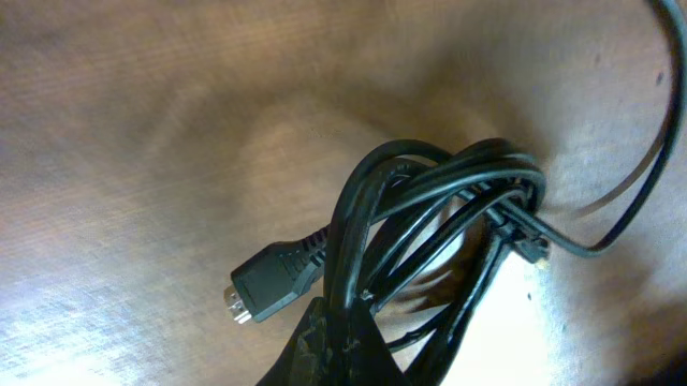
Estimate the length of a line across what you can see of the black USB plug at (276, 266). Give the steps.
Real size ≈ 2.4 cm
Edge pixels: (264, 248), (297, 297)
Size in the image = √((297 − 264)² + (297 − 248)²) = 59 px
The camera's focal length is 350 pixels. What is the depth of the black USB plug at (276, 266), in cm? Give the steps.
Depth = focal length × real size / size in the image = 350 × 2.4 / 59 = 14.2 cm
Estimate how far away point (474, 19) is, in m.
0.17
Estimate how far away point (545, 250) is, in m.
0.20
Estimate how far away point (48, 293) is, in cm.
15.6
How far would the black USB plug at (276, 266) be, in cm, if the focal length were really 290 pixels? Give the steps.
Depth = focal length × real size / size in the image = 290 × 2.4 / 59 = 11.8 cm
